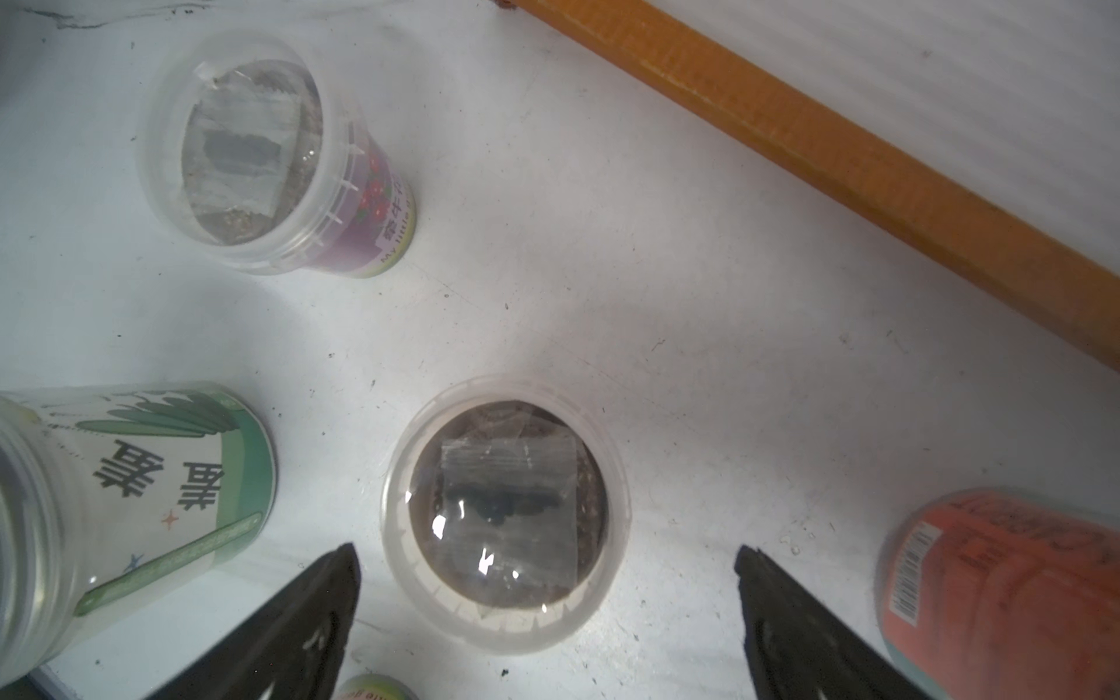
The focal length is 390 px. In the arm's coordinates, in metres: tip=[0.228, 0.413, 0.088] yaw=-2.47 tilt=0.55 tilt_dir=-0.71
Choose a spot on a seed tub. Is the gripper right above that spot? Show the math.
Seed tub: pixel (506, 515)
Going straight down, the gripper lands at: (550, 557)
Error right in the image ≈ -0.012 m
Error up in the image ≈ 0.009 m
Image right, in the arm's axes = (cos(yaw), sin(yaw)) = (cos(-2.47), sin(-2.47)) = (-0.783, -0.622)
Image up, in the arm's axes = (-sin(yaw), cos(yaw)) = (0.622, -0.783)
Move = error right * image right + error up * image up = -0.012 * (-0.783, -0.622) + 0.009 * (0.622, -0.783) = (0.015, 0.000) m
Goal = tip + move = (0.228, 0.413) + (0.015, 0.000) = (0.243, 0.413) m
Length of the move = sqrt(0.015^2 + 0.000^2) = 0.015 m
Lined up (within 0.02 m)? 0.015 < 0.02, so yes
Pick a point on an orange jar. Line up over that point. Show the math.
Orange jar: pixel (999, 601)
Going straight down, the gripper lands at: (550, 557)
Error right in the image ≈ 0.125 m
Error up in the image ≈ -0.012 m
Image right, in the arm's axes = (cos(yaw), sin(yaw)) = (cos(-2.47), sin(-2.47)) = (-0.783, -0.622)
Image up, in the arm's axes = (-sin(yaw), cos(yaw)) = (0.622, -0.783)
Move = error right * image right + error up * image up = 0.125 * (-0.783, -0.622) + (-0.012) * (0.622, -0.783) = (-0.105, -0.068) m
Goal = tip + move = (0.228, 0.413) + (-0.105, -0.068) = (0.123, 0.345) m
Length of the move = sqrt((-0.105)^2 + (-0.068)^2) = 0.125 m
Lined up before moving (within 0.02 m)? 0.125 >= 0.02, so no
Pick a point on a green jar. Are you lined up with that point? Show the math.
Green jar: pixel (122, 515)
Going straight down, the gripper lands at: (550, 557)
Error right in the image ≈ -0.139 m
Error up in the image ≈ 0.002 m
Image right, in the arm's axes = (cos(yaw), sin(yaw)) = (cos(-2.47), sin(-2.47)) = (-0.783, -0.622)
Image up, in the arm's axes = (-sin(yaw), cos(yaw)) = (0.622, -0.783)
Move = error right * image right + error up * image up = -0.139 * (-0.783, -0.622) + 0.002 * (0.622, -0.783) = (0.110, 0.085) m
Goal = tip + move = (0.228, 0.413) + (0.110, 0.085) = (0.338, 0.498) m
Length of the move = sqrt(0.110^2 + 0.085^2) = 0.139 m
Lined up (within 0.02 m)? 0.139 >= 0.02, so no
